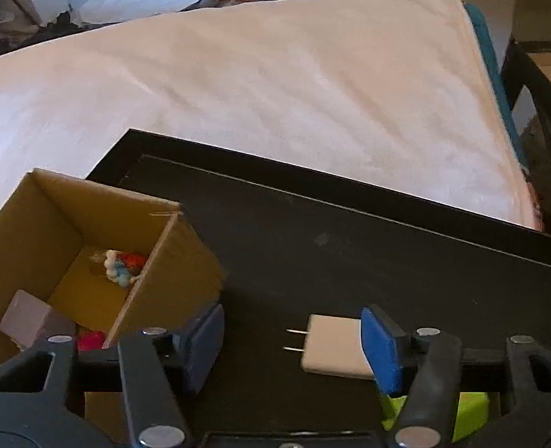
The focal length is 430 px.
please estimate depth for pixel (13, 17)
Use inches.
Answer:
Somewhere near 58.1 in.
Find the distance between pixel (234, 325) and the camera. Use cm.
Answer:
Close to 30.4 cm.
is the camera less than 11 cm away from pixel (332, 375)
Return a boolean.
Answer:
False
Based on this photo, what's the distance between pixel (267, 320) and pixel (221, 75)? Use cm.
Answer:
It's about 30.6 cm.
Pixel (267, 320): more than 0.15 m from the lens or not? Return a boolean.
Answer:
True
